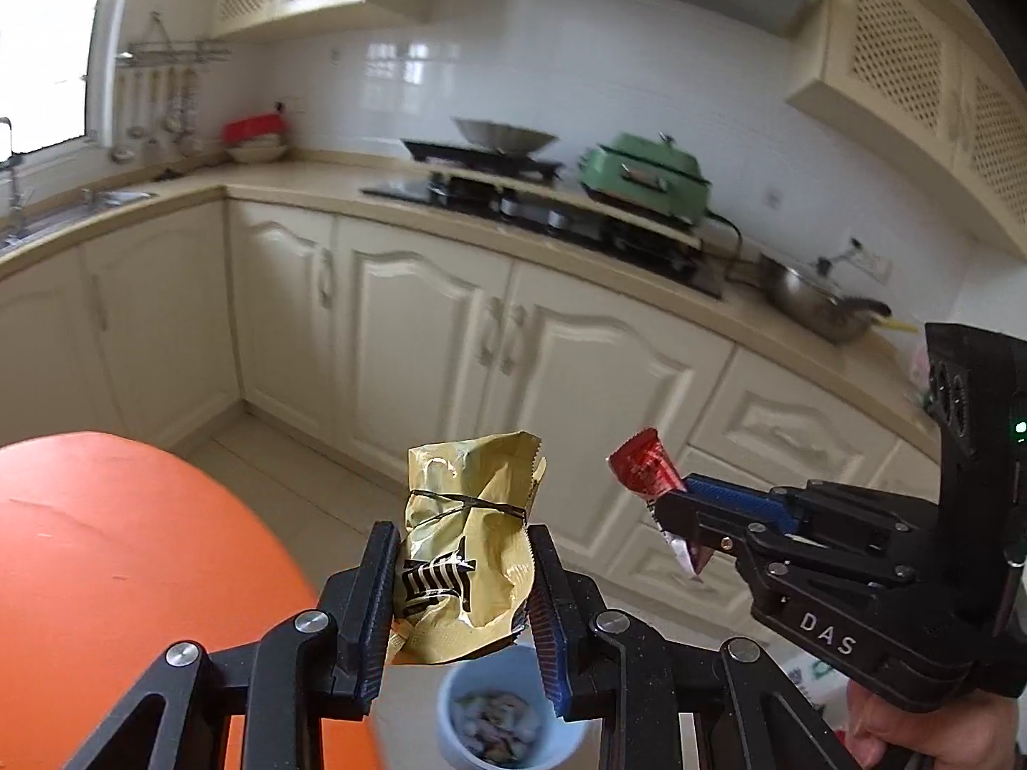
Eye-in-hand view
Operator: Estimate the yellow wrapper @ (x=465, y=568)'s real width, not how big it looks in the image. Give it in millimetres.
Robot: 31 millimetres.
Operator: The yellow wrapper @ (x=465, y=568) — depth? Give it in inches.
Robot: 4.1 inches.
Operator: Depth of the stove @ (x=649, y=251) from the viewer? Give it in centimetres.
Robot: 77.9 centimetres.
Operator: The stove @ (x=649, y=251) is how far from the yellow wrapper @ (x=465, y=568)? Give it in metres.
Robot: 0.841 metres.
